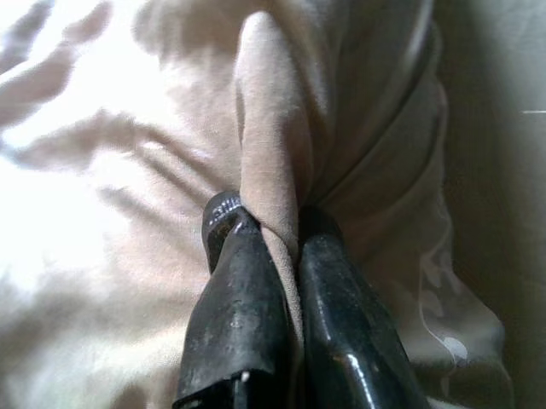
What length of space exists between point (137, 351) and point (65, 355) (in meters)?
0.03

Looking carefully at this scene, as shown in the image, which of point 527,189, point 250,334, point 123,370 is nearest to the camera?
point 250,334

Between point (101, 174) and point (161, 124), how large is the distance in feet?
0.11

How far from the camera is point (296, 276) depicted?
67mm

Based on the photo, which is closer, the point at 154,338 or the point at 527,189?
the point at 154,338

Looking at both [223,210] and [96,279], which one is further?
[96,279]

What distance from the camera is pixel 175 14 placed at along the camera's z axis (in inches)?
4.08

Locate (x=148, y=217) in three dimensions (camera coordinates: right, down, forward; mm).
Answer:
(-40, 5, 111)

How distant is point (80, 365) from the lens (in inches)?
4.12

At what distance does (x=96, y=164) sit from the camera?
0.13 metres

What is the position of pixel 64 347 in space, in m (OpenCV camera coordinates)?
(-0.066, 0.046, 0.109)

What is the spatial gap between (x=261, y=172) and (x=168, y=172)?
4.9cm

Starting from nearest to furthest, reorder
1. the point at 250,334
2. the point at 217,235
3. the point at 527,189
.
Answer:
the point at 250,334 < the point at 217,235 < the point at 527,189

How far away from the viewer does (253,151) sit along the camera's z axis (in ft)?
0.24

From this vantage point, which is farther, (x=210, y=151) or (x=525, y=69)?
(x=525, y=69)

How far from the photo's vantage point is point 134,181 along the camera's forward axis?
0.12m

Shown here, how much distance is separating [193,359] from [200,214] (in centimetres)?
5.7

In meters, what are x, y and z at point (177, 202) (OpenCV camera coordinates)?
(-0.030, 0.000, 0.110)

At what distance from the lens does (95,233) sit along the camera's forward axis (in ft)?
0.38

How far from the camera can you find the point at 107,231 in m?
0.12

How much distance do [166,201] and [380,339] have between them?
7.9 cm

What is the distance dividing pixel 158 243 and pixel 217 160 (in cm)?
3.3

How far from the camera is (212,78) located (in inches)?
4.12
